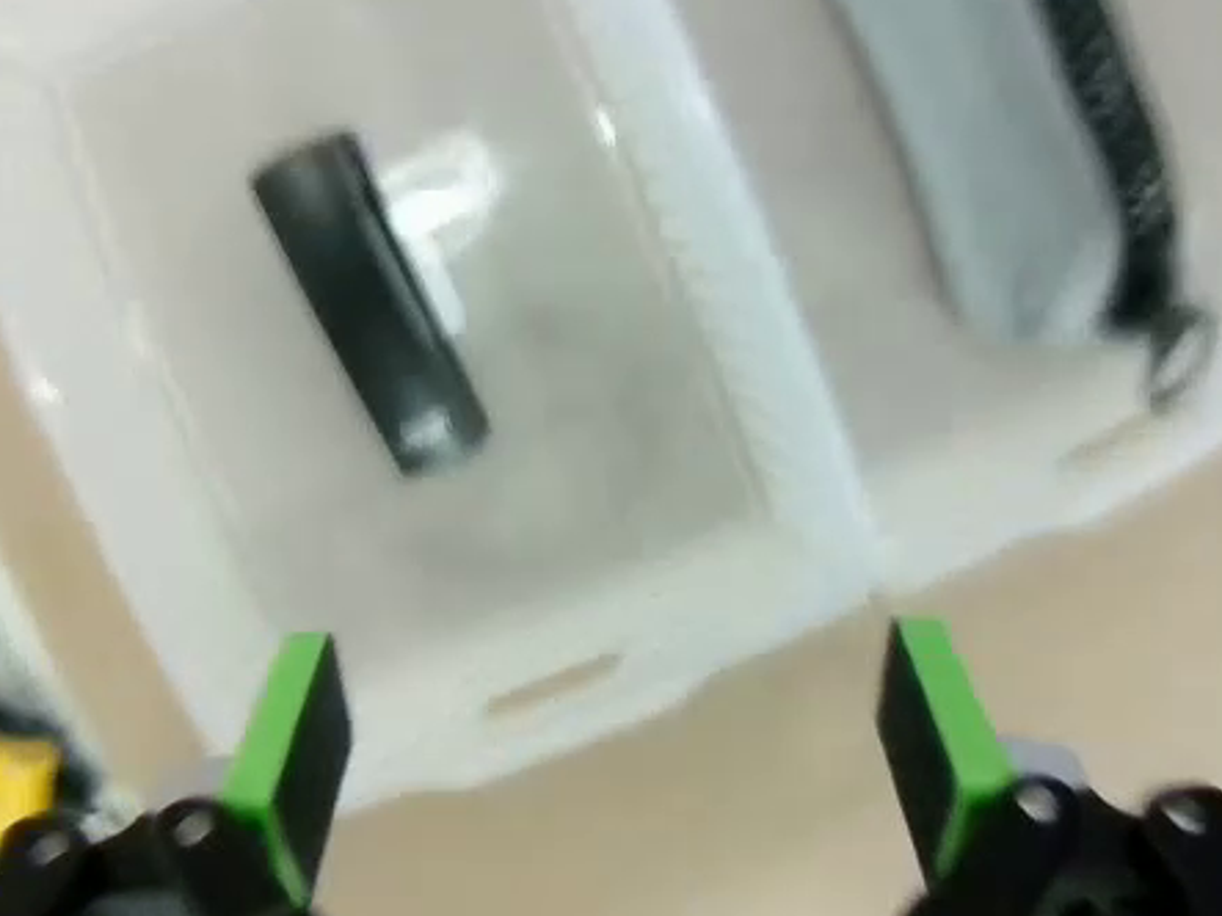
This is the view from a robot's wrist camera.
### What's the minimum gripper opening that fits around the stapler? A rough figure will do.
34 millimetres

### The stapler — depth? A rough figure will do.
302 millimetres

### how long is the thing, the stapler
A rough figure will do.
112 millimetres

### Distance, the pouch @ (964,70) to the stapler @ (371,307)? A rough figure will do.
204 millimetres

